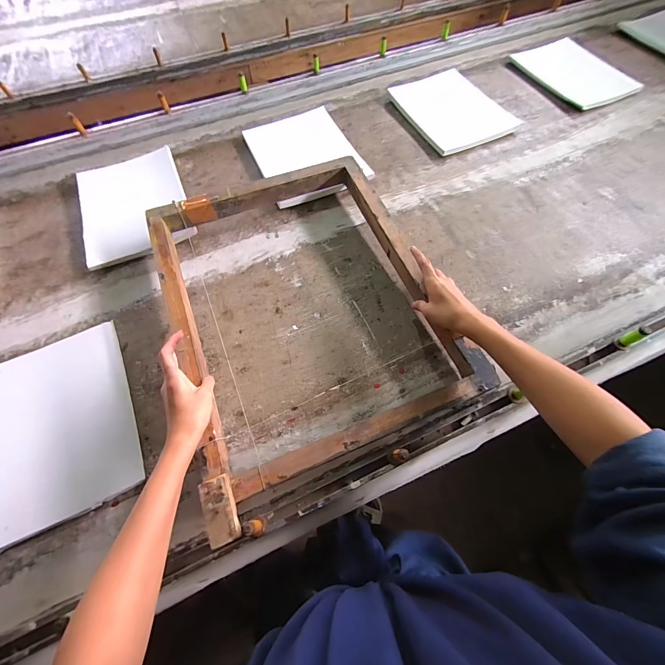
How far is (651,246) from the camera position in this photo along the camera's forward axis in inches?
22.67

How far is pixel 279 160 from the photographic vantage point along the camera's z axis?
2.294ft

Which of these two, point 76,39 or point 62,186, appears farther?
point 76,39

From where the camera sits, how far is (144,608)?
28.1 cm

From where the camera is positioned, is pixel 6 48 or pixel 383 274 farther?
pixel 6 48

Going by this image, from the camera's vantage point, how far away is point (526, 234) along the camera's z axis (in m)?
0.591

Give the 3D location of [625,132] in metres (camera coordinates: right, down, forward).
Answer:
(0.662, -0.453, 0.714)

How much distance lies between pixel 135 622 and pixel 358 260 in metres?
0.535

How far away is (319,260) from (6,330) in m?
0.541

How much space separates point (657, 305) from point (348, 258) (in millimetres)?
521

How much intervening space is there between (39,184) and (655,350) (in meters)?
1.206

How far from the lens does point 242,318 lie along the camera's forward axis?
1.759 feet

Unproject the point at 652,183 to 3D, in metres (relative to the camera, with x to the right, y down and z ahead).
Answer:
(0.661, -0.308, 0.652)

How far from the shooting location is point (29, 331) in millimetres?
530

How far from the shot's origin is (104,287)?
22.20 inches

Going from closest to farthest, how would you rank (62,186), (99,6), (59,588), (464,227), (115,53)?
(59,588) < (464,227) < (62,186) < (115,53) < (99,6)

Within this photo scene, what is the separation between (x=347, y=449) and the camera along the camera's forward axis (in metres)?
0.394

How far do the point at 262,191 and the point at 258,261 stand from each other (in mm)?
131

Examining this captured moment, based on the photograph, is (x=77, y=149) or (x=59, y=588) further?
(x=77, y=149)

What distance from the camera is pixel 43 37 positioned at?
3.551 ft

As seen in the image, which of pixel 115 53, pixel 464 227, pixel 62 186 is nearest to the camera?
pixel 464 227

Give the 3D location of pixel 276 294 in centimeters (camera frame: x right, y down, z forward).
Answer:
(-9.9, -6.7, 55.6)

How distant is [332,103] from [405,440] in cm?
81.7
